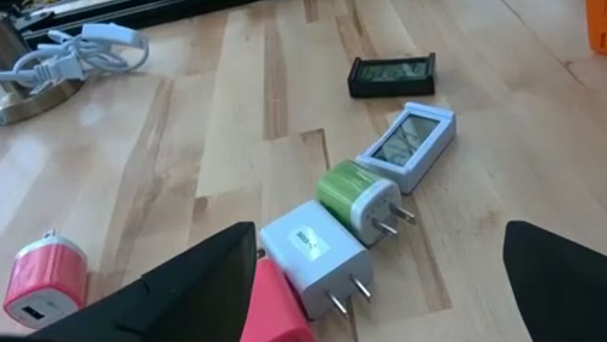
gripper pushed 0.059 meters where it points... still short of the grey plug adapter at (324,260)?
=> yes
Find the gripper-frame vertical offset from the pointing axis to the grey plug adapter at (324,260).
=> 56 millimeters down
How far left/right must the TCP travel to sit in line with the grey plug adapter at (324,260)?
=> 18 millimeters left
